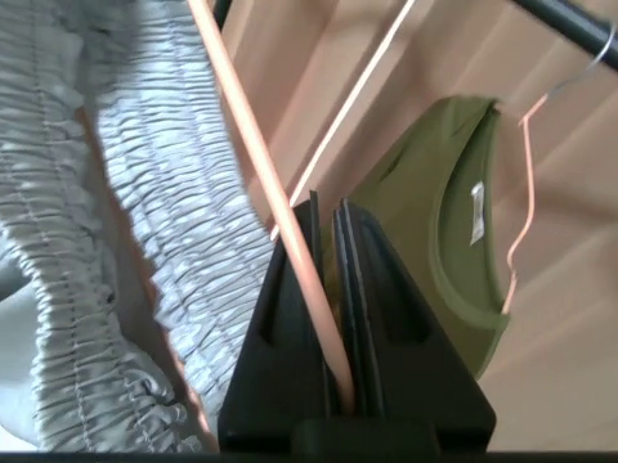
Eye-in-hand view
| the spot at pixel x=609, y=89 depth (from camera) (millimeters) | 467 |
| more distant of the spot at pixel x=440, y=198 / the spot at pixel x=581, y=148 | spot at pixel x=581, y=148 |
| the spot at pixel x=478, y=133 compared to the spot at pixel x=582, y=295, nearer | spot at pixel x=478, y=133 |
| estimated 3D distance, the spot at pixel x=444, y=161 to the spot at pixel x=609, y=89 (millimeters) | 204 |
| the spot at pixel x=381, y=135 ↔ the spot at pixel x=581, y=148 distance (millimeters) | 256 |
